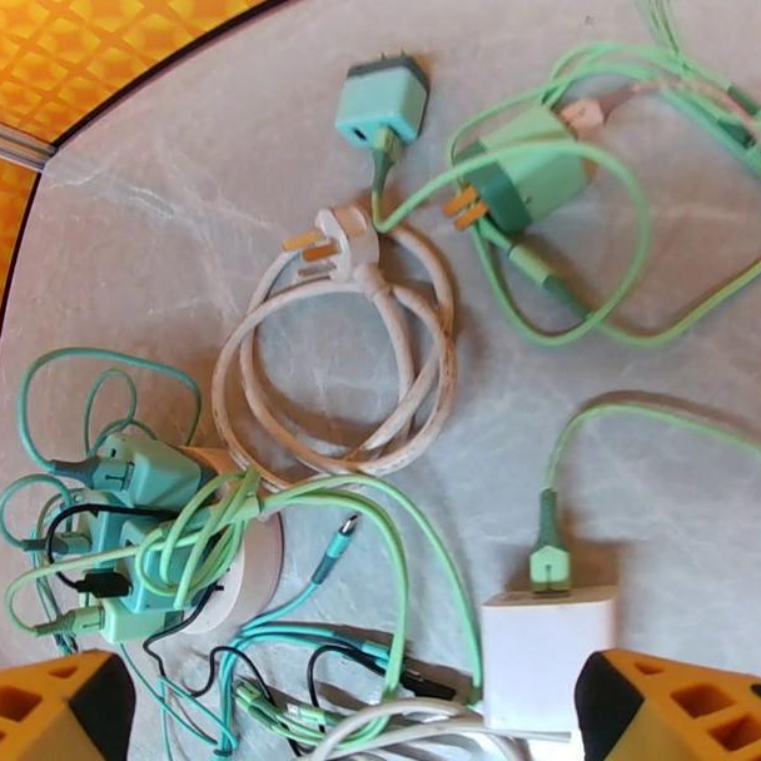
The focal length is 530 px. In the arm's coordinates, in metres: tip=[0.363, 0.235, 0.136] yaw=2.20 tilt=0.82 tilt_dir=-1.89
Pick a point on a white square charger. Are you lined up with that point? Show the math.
White square charger: at (548, 638)
Going straight down, the gripper lands at: (529, 575)
Error right in the picture: about 0.014 m
Error up in the picture: about -0.019 m
Picture right, in the arm's axes = (cos(yaw), sin(yaw)) = (cos(2.20), sin(2.20)) = (-0.589, 0.808)
Picture up, in the arm's axes = (-sin(yaw), cos(yaw)) = (-0.808, -0.589)
Move = error right * picture right + error up * picture up = 0.014 * (-0.589, 0.808) + (-0.019) * (-0.808, -0.589) = (0.007, 0.023) m
New position = tip + move = (0.363, 0.235) + (0.007, 0.023) = (0.370, 0.258) m
Length of the move = sqrt(0.007^2 + 0.023^2) = 0.024 m
Lined up (within 0.02 m)? 0.024 >= 0.02, so no
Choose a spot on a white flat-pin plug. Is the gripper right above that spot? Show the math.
White flat-pin plug: at (338, 250)
Going straight down, the gripper lands at: (529, 575)
Error right in the picture: about -0.077 m
Error up in the picture: about 0.145 m
Picture right, in the arm's axes = (cos(yaw), sin(yaw)) = (cos(2.20), sin(2.20)) = (-0.589, 0.808)
Picture up, in the arm's axes = (-sin(yaw), cos(yaw)) = (-0.808, -0.589)
Move = error right * picture right + error up * picture up = -0.077 * (-0.589, 0.808) + 0.145 * (-0.808, -0.589) = (-0.072, -0.148) m
New position = tip + move = (0.363, 0.235) + (-0.072, -0.148) = (0.291, 0.087) m
Length of the move = sqrt((-0.072)^2 + (-0.148)^2) = 0.165 m
Lined up (within 0.02 m)? 0.165 >= 0.02, so no
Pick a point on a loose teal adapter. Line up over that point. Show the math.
Loose teal adapter: at (382, 105)
Going straight down, the gripper lands at: (529, 575)
Error right in the picture: about -0.045 m
Error up in the picture: about 0.216 m
Picture right, in the arm's axes = (cos(yaw), sin(yaw)) = (cos(2.20), sin(2.20)) = (-0.589, 0.808)
Picture up, in the arm's axes = (-sin(yaw), cos(yaw)) = (-0.808, -0.589)
Move = error right * picture right + error up * picture up = -0.045 * (-0.589, 0.808) + 0.216 * (-0.808, -0.589) = (-0.148, -0.164) m
New position = tip + move = (0.363, 0.235) + (-0.148, -0.164) = (0.215, 0.071) m
Length of the move = sqrt((-0.148)^2 + (-0.164)^2) = 0.221 m
Lined up already (within 0.02 m)? 0.221 >= 0.02, so no
